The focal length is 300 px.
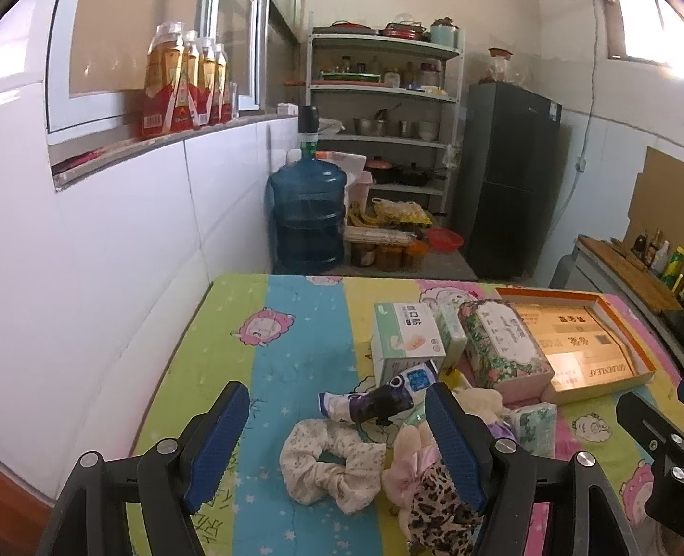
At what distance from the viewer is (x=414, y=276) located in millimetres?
1102

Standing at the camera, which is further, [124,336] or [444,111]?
[444,111]

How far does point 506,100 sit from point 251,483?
2145 mm

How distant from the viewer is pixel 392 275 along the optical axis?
1107 millimetres

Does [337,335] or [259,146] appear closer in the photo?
[337,335]

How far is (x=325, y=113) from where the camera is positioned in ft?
6.56

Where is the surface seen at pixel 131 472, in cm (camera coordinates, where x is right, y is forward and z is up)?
(-6.1, 5.5, -5.4)

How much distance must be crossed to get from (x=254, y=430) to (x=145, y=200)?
300 millimetres

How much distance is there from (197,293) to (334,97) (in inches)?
79.93

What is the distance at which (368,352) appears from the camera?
1.222 ft

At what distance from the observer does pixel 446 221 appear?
2.39 metres

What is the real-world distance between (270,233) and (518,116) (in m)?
1.73

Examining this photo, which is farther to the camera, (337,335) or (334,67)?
(334,67)

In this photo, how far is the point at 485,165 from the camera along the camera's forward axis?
1705 mm

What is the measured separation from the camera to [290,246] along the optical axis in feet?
3.53

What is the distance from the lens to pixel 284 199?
0.98 metres

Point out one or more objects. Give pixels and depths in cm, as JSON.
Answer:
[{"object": "counter", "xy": [297, 344], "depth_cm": 38.1}]

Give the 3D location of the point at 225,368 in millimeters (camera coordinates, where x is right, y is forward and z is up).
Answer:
(-147, 339, -111)
